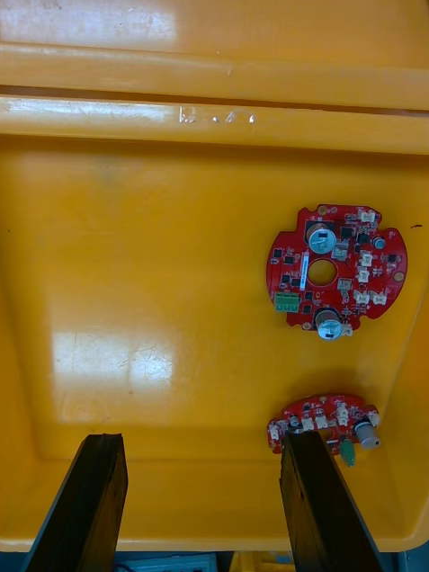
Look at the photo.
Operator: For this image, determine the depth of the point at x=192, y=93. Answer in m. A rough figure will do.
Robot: Approximately 0.14 m.
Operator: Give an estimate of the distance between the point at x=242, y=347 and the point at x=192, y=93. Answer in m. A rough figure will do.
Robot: Approximately 0.18 m.
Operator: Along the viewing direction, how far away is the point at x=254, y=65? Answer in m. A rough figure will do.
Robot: Approximately 0.14 m.
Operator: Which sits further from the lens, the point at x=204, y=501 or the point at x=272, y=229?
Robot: The point at x=204, y=501.
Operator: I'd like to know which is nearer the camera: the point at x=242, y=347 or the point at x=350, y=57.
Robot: The point at x=350, y=57.
